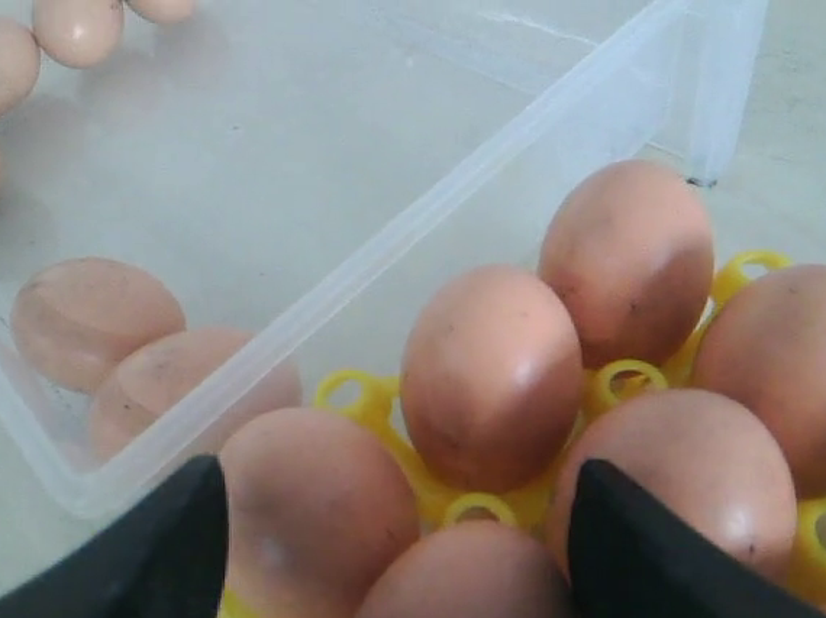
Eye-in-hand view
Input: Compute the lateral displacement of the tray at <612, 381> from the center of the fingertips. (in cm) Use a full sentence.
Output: Measured left/right from the fingertips, the tray at <612, 381> sits 4.8cm right.
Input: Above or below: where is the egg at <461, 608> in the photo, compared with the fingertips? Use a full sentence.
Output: In the photo, the egg at <461, 608> is below the fingertips.
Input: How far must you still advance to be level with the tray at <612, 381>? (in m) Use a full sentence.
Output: Along where the gripper points, the separation between its tips and the tray at <612, 381> is 0.047m.
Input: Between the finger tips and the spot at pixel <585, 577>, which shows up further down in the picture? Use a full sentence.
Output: In the picture, the spot at pixel <585, 577> appears further down.
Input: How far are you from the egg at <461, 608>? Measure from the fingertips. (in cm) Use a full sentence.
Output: Distance from the claw tips to the egg at <461, 608> is estimated at 2.2cm.
